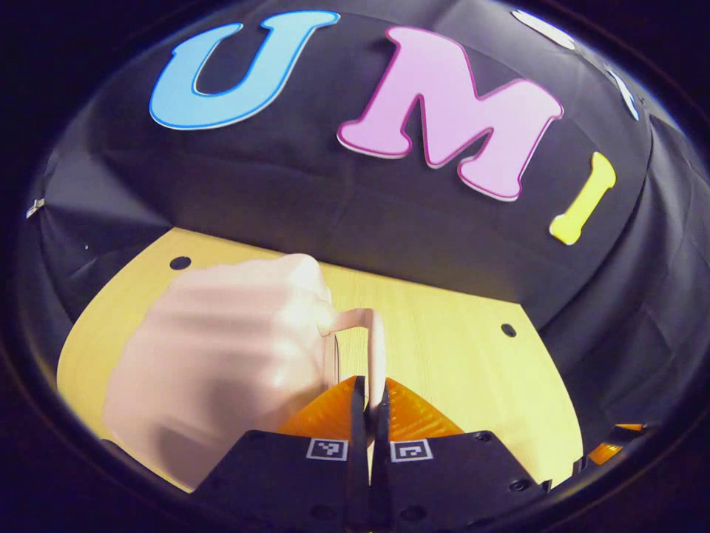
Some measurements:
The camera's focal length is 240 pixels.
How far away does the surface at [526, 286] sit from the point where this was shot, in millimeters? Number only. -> 571
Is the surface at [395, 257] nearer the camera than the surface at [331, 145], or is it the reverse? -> surface at [331, 145]
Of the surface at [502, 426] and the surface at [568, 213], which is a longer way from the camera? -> surface at [568, 213]
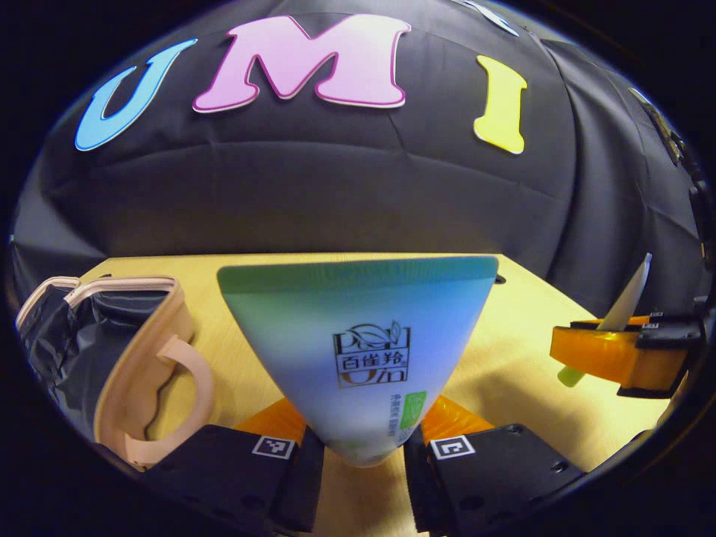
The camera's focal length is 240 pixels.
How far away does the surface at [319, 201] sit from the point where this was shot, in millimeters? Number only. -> 414
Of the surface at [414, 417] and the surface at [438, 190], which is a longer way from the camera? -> surface at [438, 190]
